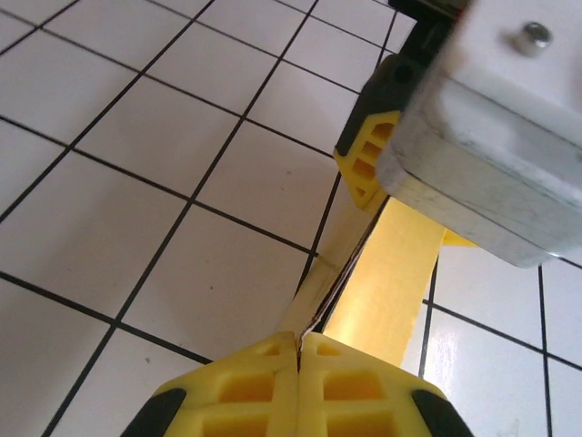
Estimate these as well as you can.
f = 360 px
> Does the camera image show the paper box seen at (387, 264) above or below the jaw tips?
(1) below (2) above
(2)
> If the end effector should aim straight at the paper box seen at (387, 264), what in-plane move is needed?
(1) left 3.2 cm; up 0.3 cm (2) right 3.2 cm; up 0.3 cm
(2)
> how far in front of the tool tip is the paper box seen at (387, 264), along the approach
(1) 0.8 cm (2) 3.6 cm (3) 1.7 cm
(2)
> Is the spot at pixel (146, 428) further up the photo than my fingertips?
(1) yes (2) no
(2)
